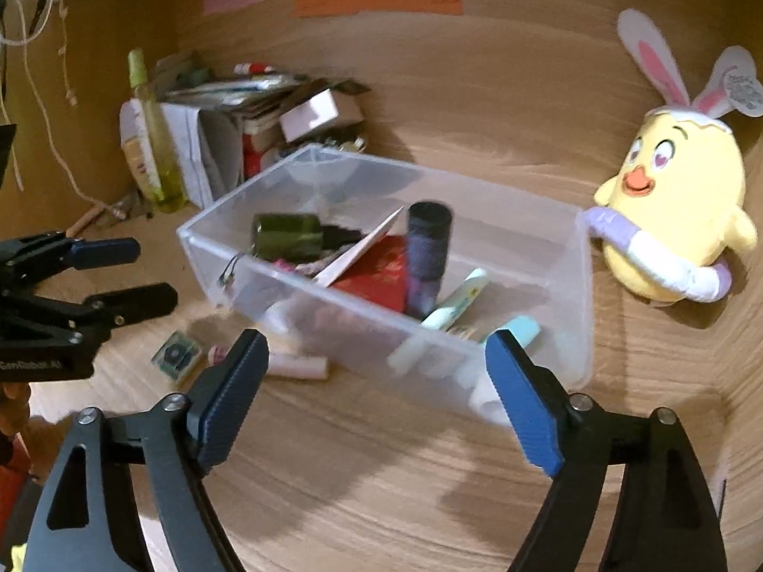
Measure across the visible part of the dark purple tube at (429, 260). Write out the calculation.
Real span ≈ 2.3 cm
Edge pixels: (407, 259), (446, 262)
Apparent span = √((446 - 407)² + (262 - 259)²) = 39 px
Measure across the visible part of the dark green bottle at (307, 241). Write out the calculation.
Real span ≈ 3.8 cm
Edge pixels: (307, 213), (307, 261)
Apparent span = 261 - 213 = 48 px
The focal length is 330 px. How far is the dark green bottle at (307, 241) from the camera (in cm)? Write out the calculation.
Depth = focal length × real span / apparent span = 330 × 3.8 / 48 = 26.1 cm
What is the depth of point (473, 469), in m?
0.15
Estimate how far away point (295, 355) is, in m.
0.20
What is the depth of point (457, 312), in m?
0.22
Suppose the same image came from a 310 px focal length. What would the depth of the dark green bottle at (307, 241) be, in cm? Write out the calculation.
Depth = focal length × real span / apparent span = 310 × 3.8 / 48 = 24.5 cm
